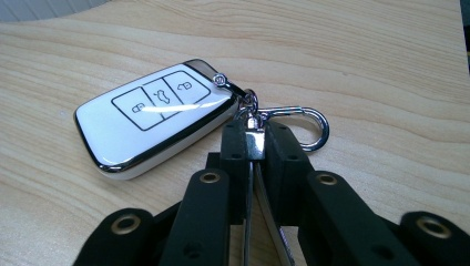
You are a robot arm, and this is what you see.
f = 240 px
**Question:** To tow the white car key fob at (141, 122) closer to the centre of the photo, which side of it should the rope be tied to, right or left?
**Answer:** right

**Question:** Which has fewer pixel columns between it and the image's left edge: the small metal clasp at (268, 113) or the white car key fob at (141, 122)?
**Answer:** the white car key fob

